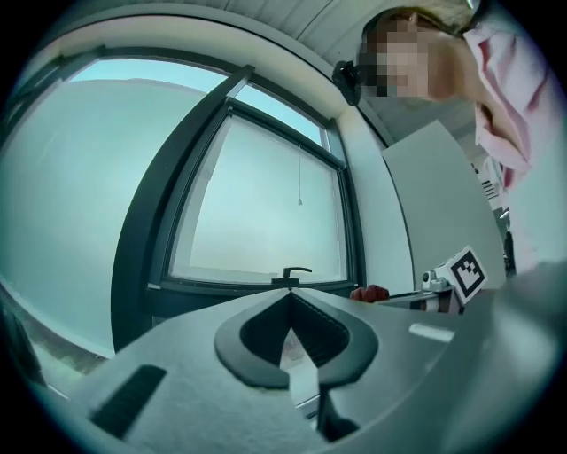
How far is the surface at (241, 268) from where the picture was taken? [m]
0.439
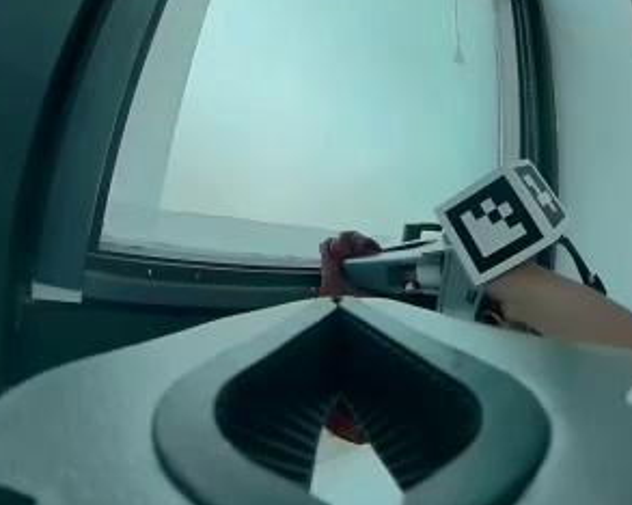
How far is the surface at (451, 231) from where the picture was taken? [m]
0.222
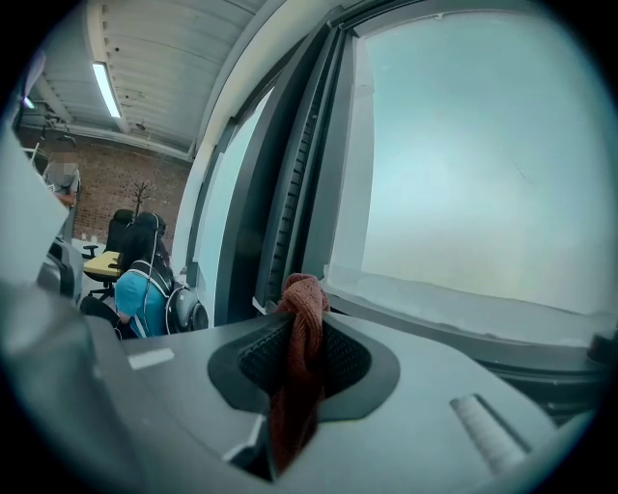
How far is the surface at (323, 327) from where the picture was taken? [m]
0.081
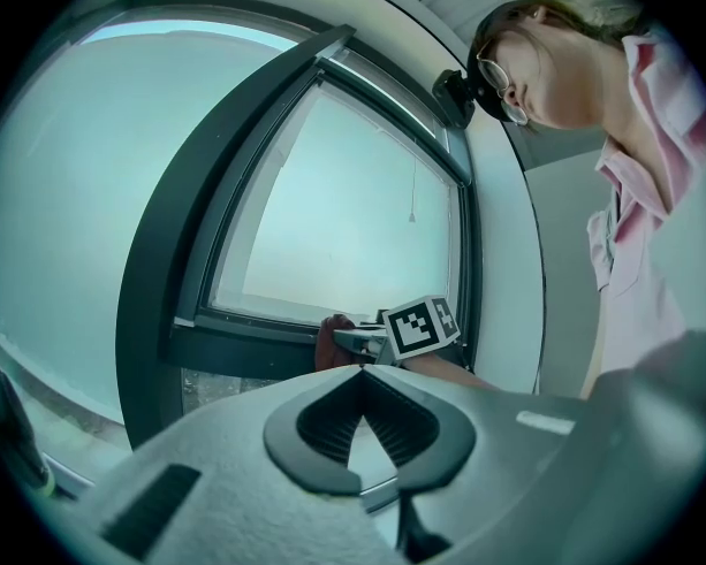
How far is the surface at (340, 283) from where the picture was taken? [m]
0.430
